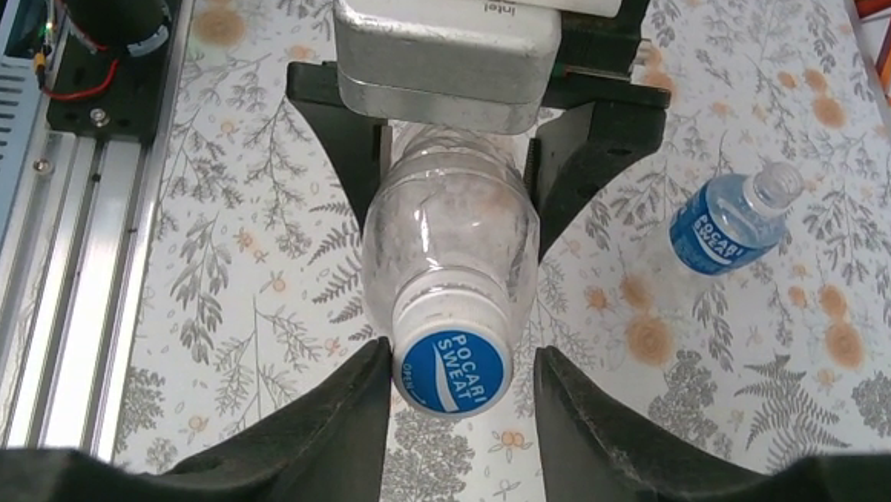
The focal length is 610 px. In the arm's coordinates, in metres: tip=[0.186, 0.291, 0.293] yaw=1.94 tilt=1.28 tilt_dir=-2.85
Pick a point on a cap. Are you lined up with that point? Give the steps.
Cap: at (454, 364)
Spot straight below the gripper: (462, 359)
Offset right in the picture ≈ -0.003 m
Offset up in the picture ≈ -0.002 m
Picture right, in the arm's axes = (cos(yaw), sin(yaw)) = (cos(1.94), sin(1.94)) = (-0.361, 0.933)
Picture up, in the arm's axes = (-sin(yaw), cos(yaw)) = (-0.933, -0.361)
Move = offset right × picture right + offset up × picture up = -0.003 × (-0.361, 0.933) + (-0.002) × (-0.933, -0.361) = (0.003, -0.002) m
New position = tip + move = (0.186, 0.291) + (0.003, -0.002) = (0.189, 0.289) m
Length of the move = √(0.003² + (-0.002)²) = 0.004 m
Lined up (within 0.02 m)? 0.004 < 0.02, so yes
